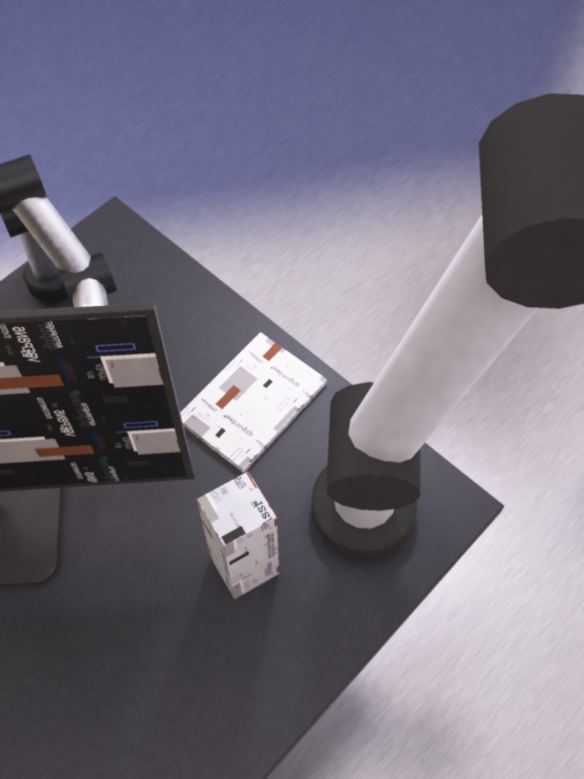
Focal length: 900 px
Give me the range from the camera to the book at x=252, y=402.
~131 centimeters
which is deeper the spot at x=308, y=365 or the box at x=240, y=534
the spot at x=308, y=365
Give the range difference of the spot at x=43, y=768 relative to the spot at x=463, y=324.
~31 centimeters
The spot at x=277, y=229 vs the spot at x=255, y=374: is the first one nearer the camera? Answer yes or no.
no
